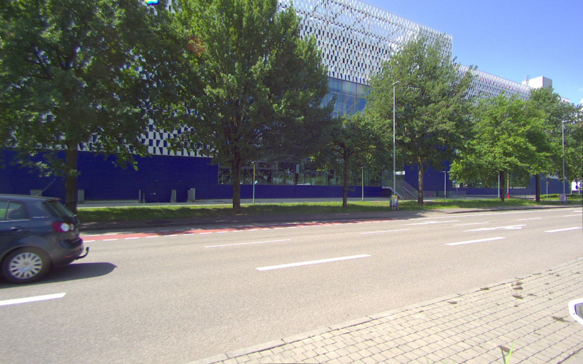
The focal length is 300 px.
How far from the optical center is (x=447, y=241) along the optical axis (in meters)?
8.85

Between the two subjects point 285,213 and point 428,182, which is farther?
point 428,182

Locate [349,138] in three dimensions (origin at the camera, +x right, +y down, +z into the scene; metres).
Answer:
(4.50, -3.58, 24.13)

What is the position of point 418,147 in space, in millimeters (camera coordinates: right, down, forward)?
(12540, -3505, 29965)

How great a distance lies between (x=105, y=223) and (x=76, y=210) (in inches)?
22.6

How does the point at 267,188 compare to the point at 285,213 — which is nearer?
the point at 285,213

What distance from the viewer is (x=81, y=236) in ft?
18.6

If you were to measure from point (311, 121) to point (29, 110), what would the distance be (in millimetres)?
16871

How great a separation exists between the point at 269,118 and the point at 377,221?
9.29 m

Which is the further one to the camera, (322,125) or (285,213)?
(322,125)

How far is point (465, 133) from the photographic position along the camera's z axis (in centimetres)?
3218

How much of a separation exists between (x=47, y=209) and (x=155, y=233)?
6424mm

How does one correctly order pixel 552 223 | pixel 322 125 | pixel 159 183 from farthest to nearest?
pixel 159 183 → pixel 322 125 → pixel 552 223

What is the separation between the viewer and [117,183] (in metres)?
30.7

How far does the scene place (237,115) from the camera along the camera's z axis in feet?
65.2

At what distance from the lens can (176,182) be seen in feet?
109

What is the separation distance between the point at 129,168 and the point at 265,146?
56.3ft

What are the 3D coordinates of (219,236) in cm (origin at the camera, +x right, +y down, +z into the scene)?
(-268, 182, 1083)

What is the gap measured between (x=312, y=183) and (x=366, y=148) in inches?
500

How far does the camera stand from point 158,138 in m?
32.4

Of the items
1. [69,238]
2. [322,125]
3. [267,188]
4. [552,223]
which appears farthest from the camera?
[267,188]

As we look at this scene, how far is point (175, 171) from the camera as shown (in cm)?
3330

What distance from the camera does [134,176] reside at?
31.4 meters
